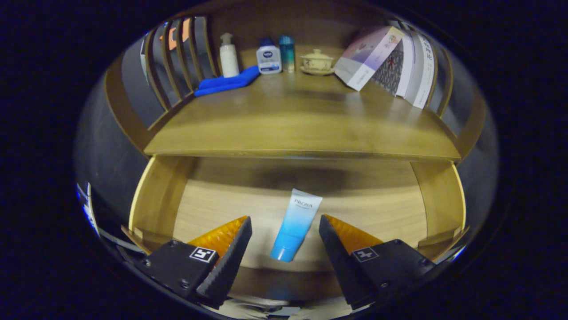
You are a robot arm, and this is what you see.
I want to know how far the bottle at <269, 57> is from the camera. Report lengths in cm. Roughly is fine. 26 cm, roughly.
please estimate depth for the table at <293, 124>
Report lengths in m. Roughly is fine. Estimated at 0.14 m.
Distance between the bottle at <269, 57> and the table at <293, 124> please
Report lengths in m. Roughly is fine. roughly 0.29 m
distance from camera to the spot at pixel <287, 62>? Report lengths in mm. The depth is 287 mm.
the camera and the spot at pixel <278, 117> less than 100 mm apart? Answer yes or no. No
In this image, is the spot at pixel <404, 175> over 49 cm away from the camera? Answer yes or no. No
